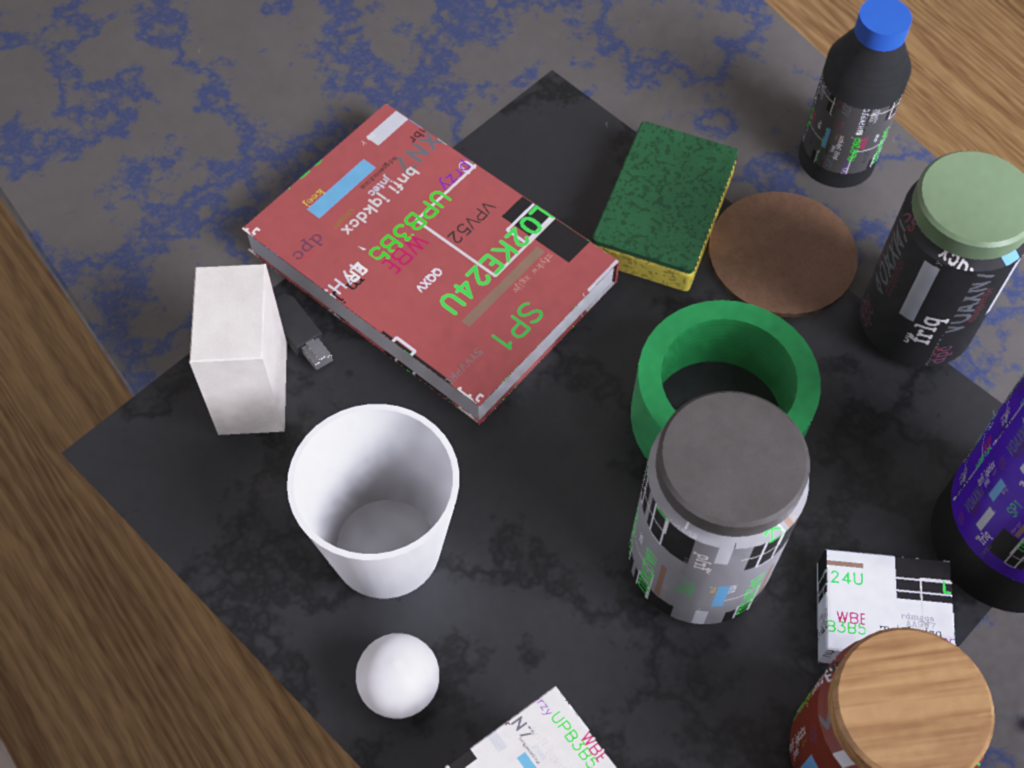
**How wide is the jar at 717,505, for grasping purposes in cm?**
7.4

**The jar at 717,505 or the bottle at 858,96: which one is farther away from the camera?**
bottle

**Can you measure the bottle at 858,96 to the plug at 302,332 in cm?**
35.9

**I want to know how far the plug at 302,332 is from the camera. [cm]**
80.5

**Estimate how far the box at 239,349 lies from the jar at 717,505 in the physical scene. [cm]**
26.6

